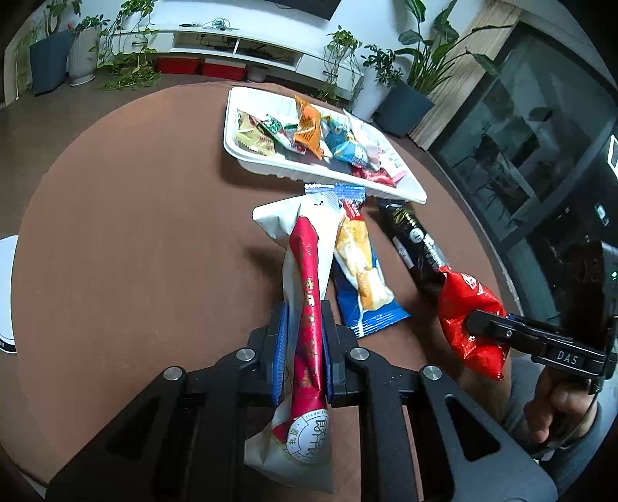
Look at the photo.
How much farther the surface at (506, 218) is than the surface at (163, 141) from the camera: 1553 mm.
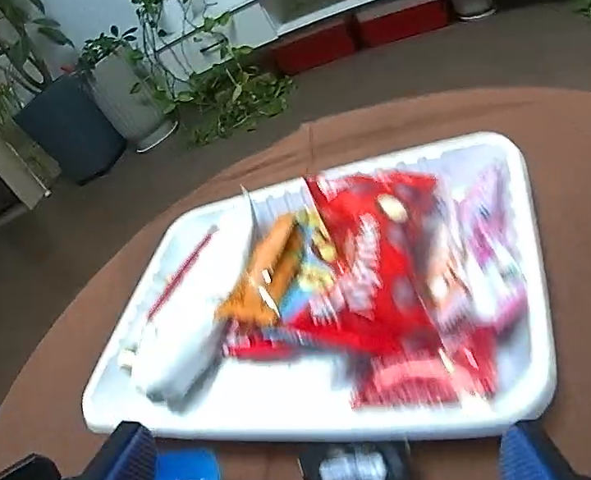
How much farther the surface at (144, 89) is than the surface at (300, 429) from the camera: 1968 mm.
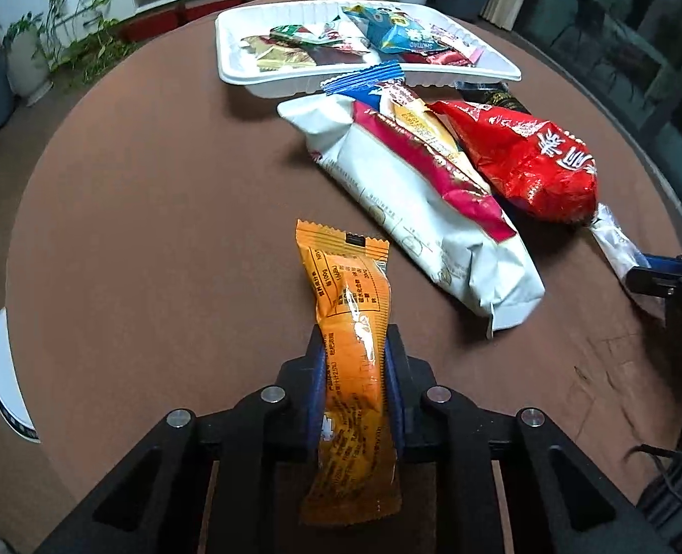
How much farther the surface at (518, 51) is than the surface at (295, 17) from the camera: 92 mm.
